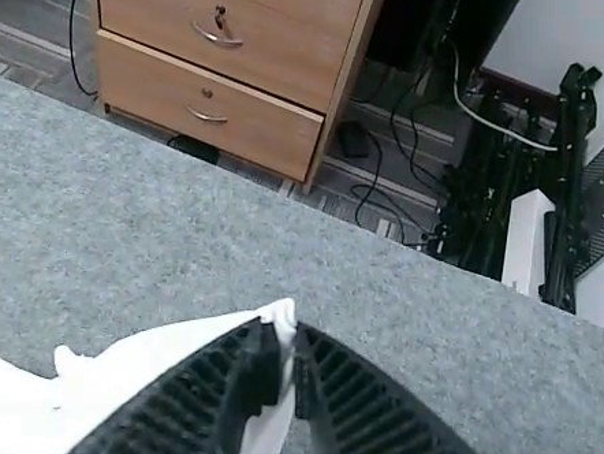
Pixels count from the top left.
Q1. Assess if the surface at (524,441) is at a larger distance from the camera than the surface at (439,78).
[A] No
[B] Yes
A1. A

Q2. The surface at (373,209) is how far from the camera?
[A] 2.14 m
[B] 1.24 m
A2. B

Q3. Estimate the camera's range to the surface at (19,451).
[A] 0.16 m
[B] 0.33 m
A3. B

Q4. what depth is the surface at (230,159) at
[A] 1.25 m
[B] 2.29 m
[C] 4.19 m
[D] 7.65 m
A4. A

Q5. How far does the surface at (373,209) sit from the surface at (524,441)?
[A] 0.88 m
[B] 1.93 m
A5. A

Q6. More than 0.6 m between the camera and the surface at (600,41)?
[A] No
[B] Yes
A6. B

